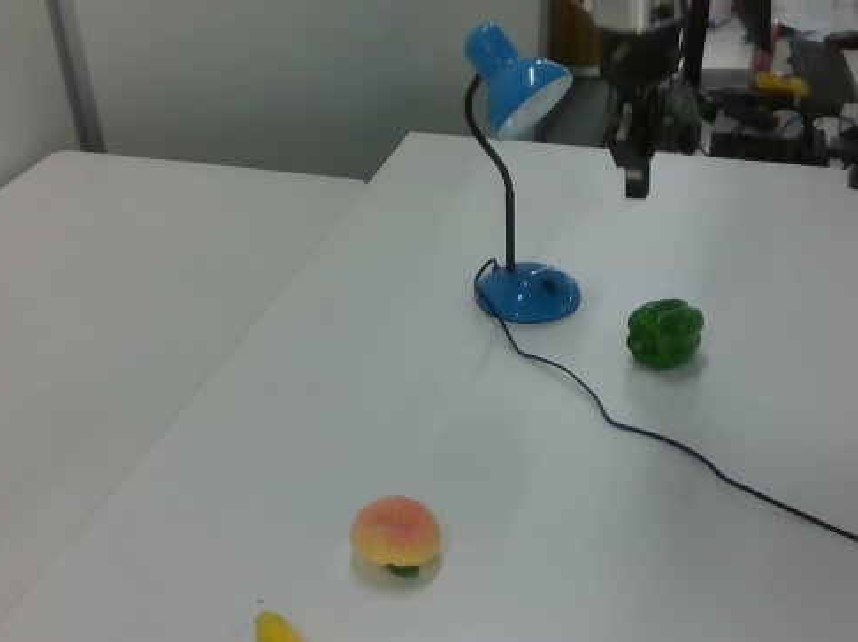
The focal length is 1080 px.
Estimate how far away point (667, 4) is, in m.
0.956
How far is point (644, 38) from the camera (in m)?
0.984
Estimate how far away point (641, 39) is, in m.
0.982
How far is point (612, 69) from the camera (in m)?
1.008
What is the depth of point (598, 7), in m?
0.979
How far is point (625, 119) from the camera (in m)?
1.021
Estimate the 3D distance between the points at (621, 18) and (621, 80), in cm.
6.0
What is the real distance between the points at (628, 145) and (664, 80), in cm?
6.6
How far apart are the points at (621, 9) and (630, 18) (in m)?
0.011
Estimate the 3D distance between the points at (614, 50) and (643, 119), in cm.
7.5
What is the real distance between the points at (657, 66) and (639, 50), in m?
0.024
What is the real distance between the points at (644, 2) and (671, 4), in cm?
2.6
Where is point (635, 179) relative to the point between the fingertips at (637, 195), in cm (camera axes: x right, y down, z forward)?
-0.7, -1.1, -2.5
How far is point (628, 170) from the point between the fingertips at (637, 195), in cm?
3.6
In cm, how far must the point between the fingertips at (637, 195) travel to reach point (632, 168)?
3.9
